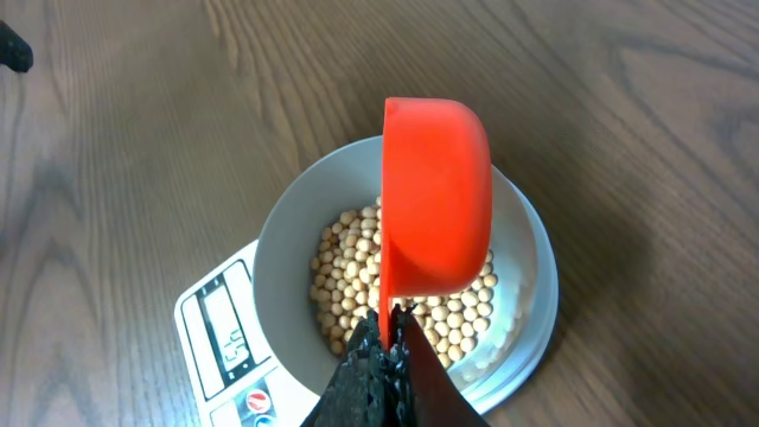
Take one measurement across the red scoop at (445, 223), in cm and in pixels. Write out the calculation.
Physical size ≈ 2.7 cm
Edge pixels: (382, 222), (489, 225)
Size in pixels = sqrt((489 - 382)^2 + (225 - 222)^2) = 107 px
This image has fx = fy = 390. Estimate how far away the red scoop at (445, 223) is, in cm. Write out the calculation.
Depth = focal length * physical size / size in pixels = 390 * 2.7 / 107 = 9.8 cm
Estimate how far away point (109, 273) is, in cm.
30.0
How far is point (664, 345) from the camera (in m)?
0.192
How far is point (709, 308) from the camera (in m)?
0.193
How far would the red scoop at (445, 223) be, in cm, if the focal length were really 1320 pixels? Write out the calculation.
Depth = focal length * physical size / size in pixels = 1320 * 2.7 / 107 = 33.3 cm
